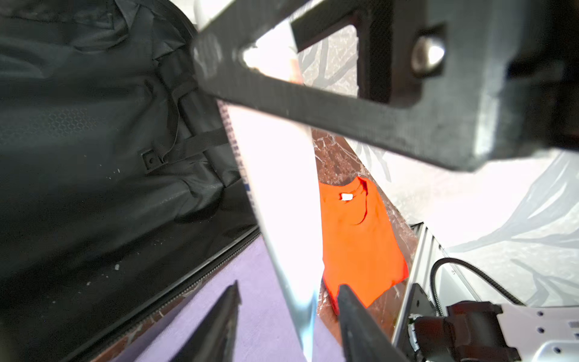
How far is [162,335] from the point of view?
0.18m

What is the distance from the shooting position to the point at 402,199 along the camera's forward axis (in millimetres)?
623

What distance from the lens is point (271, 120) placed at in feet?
0.23

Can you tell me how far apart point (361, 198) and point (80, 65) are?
0.50 meters

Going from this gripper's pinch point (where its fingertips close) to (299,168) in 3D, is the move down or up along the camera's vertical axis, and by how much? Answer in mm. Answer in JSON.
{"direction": "up", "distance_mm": 55}

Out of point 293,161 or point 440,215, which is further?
point 440,215

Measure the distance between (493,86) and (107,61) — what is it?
0.39 meters

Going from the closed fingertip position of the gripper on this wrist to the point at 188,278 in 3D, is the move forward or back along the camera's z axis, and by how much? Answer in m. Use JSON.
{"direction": "forward", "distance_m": 0.056}

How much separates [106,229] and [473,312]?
473mm

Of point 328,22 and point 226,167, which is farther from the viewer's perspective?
point 226,167

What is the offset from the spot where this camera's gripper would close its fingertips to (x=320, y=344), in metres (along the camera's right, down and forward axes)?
(0.043, 0.152, 0.174)

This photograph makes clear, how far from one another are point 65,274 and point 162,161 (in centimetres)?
12.9

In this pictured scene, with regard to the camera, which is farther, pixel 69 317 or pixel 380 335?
pixel 69 317

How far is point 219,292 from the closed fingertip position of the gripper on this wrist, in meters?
0.16

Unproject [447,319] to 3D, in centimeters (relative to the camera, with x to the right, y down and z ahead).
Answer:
(25.2, 20.6, 32.2)

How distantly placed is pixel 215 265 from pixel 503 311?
37.7 centimetres

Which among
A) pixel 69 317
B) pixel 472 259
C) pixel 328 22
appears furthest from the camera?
pixel 472 259

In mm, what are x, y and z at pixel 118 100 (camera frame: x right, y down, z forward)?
(-213, -94, 255)

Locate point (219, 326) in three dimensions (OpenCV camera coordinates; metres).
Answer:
(-0.024, 0.047, 0.069)

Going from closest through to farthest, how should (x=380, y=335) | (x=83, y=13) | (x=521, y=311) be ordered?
(x=380, y=335)
(x=83, y=13)
(x=521, y=311)

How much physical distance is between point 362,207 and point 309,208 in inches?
15.57

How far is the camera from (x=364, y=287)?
0.36 meters

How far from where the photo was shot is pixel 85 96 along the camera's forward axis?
241 millimetres

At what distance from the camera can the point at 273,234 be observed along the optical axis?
73 mm

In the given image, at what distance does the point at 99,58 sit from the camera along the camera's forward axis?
0.27 metres

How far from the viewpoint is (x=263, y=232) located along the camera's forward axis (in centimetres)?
7.3

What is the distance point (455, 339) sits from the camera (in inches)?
11.73
